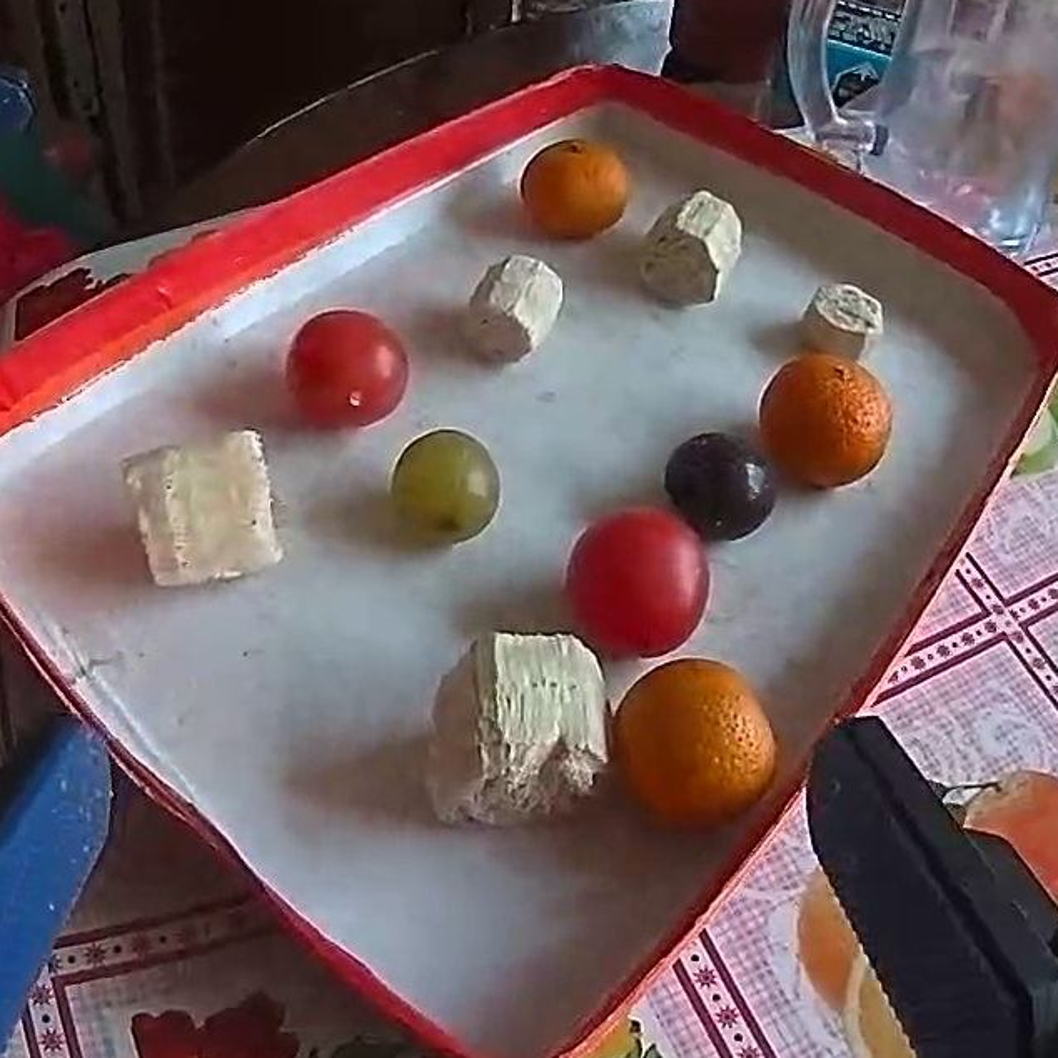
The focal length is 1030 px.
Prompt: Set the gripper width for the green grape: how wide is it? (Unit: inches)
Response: 1.0 inches.

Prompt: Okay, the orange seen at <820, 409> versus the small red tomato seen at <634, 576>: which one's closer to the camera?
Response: The small red tomato.

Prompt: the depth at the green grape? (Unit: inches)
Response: 9.3 inches.

